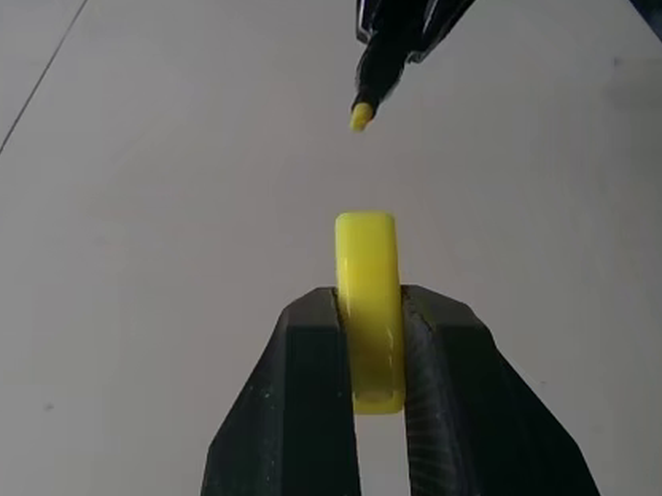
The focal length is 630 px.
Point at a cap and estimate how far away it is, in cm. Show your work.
Position in the image: (368, 306)
Endpoints: (363, 212), (377, 414)
Size in pixels = sqrt((377 - 363)^2 + (414 - 212)^2) = 202 px
Physical size ≈ 3.2 cm
Depth = focal length * physical size / size in pixels = 630 * 3.2 / 202 = 10.0 cm
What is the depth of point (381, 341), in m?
0.091
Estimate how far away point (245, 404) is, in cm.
7.3
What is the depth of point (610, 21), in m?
0.395
